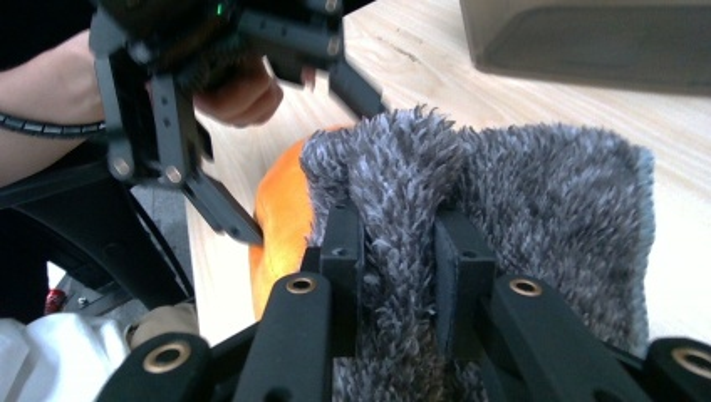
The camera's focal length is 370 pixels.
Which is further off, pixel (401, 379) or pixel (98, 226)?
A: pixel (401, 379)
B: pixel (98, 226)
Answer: B
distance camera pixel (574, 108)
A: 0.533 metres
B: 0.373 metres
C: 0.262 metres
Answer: C
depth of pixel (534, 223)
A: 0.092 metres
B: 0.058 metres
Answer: A
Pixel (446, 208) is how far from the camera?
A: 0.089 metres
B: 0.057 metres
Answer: A
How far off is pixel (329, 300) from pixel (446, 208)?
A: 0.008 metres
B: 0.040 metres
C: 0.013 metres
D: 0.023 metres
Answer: B
